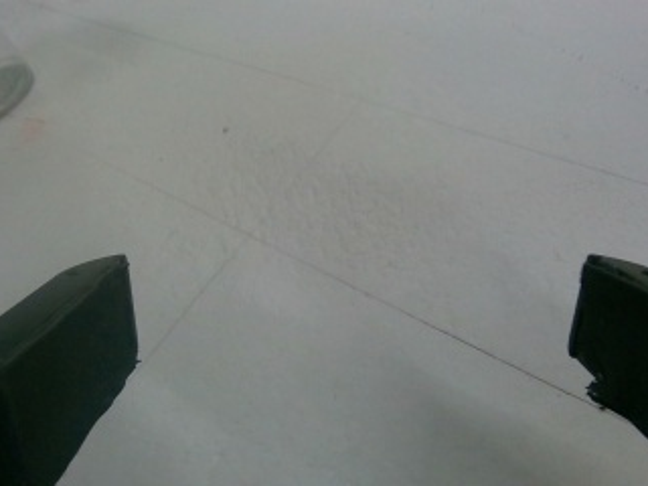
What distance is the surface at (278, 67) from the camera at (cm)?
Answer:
I'd estimate 24.4 centimetres.
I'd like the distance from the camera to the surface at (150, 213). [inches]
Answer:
Roughly 7.6 inches from the viewpoint.
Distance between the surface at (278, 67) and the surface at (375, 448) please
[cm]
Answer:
Roughly 19.9 centimetres.
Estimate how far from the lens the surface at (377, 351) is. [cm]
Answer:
It's roughly 14.8 centimetres from the lens.
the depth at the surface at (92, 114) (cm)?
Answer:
23.8 centimetres from the camera.
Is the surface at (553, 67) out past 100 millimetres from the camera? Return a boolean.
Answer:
True
